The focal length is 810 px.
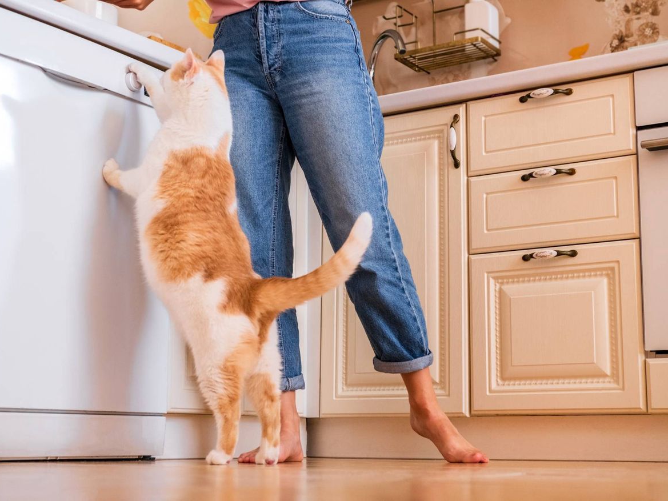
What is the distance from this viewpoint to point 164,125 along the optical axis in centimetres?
143

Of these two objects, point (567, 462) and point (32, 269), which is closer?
point (32, 269)

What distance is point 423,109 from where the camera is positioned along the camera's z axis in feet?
6.77

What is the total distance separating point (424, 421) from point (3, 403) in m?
0.74

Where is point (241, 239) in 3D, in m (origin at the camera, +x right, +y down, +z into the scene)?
(-0.16, -0.02, 1.37)

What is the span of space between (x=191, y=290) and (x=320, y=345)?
0.88 m

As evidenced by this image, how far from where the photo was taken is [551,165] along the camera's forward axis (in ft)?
6.23

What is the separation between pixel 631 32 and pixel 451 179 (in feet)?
2.72

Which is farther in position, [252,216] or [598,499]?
[252,216]

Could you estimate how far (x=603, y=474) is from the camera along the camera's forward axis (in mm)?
1101

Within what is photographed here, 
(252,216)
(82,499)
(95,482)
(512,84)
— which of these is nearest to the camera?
(82,499)

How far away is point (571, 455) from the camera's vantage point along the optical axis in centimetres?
179

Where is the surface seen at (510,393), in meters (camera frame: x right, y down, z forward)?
(0.40, 0.32, 1.84)

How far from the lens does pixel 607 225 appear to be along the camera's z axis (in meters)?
1.81

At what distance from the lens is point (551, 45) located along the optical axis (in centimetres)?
250

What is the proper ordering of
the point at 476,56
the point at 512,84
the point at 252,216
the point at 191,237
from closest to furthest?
the point at 191,237
the point at 252,216
the point at 512,84
the point at 476,56

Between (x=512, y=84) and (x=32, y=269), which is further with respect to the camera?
(x=512, y=84)

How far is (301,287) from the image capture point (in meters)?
1.26

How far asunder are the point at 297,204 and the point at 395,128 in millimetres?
320

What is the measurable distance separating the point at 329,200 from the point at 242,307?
1.04 feet

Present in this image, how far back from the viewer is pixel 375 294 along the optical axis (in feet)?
4.85

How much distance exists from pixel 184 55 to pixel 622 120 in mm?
972

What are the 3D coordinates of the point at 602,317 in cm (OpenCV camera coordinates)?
(59, 15, 178)
